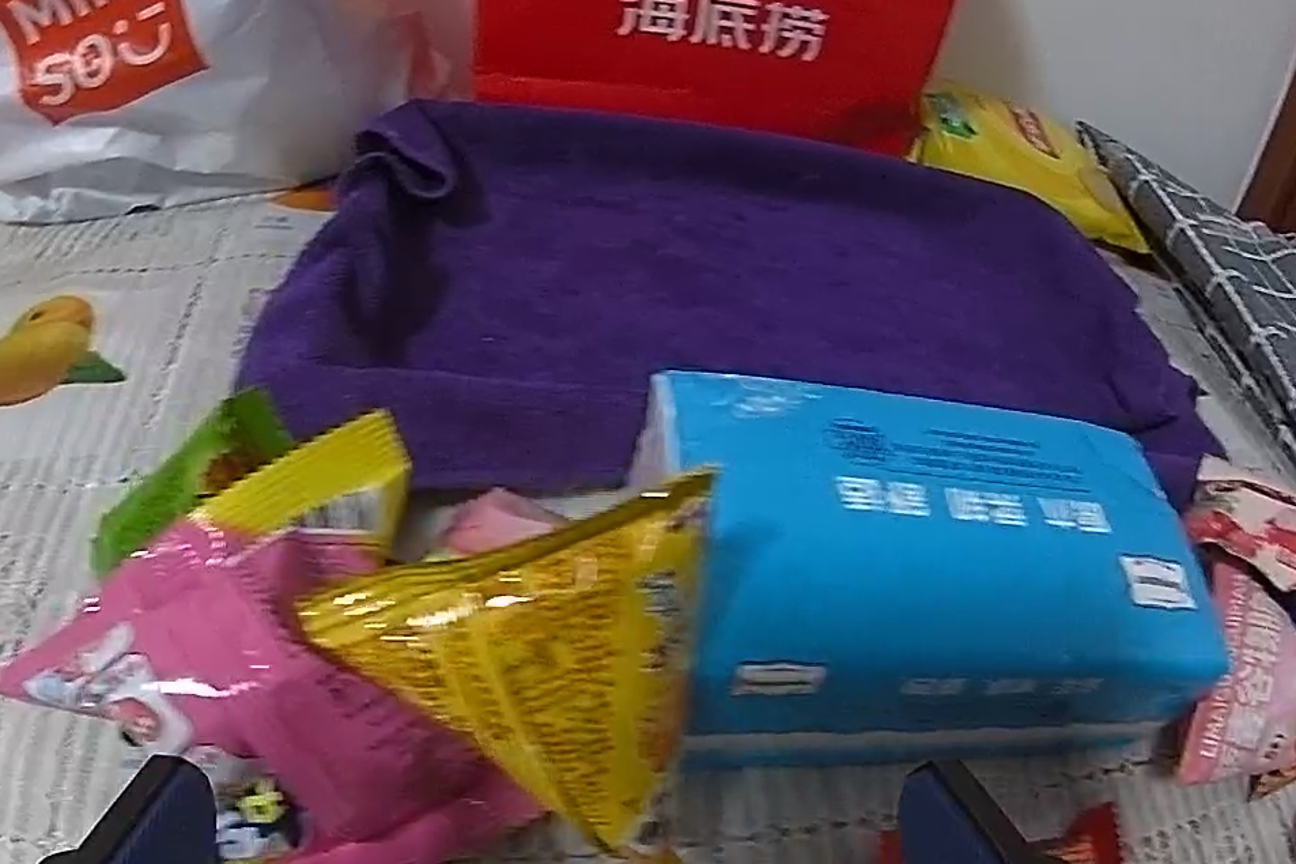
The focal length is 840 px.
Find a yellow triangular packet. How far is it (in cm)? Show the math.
Location: (547, 645)
Edge pixels: (309, 642), (688, 674)
Apparent span = sqrt((688 - 309)**2 + (674 - 642)**2) = 380 px
Actual span ~ 6.5 cm
Distance = focal length * actual span / apparent span = 840 * 6.5 / 380 = 14.4 cm
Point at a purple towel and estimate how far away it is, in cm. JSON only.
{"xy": [710, 264], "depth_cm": 33.4}
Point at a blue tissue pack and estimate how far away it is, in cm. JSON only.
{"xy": [928, 563], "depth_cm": 16.8}
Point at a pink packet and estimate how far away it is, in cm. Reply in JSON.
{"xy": [248, 686], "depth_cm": 13.5}
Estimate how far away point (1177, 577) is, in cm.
17.4
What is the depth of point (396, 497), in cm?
17.5
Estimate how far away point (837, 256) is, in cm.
34.9
